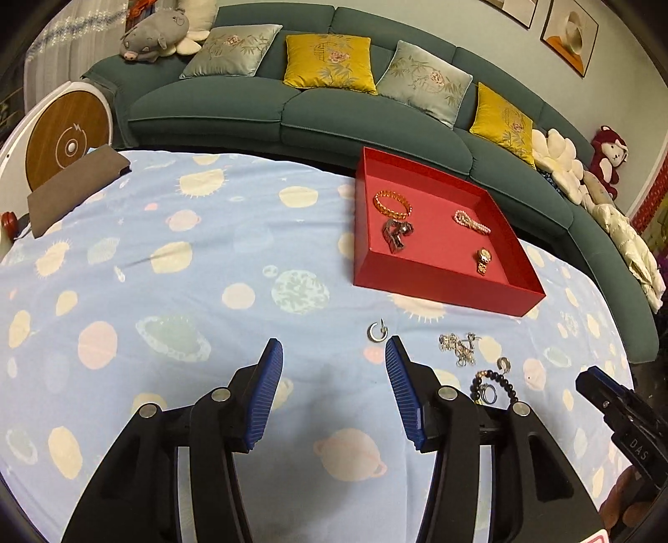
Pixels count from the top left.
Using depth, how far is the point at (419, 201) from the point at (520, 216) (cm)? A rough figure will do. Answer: 84 centimeters
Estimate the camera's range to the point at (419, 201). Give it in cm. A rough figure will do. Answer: 39 centimeters
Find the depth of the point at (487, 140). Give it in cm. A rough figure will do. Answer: 98 centimeters
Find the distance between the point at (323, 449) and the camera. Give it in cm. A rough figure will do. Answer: 15 centimeters
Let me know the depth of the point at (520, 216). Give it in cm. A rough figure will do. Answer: 88 centimeters
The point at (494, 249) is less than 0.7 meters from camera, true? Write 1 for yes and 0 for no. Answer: 1
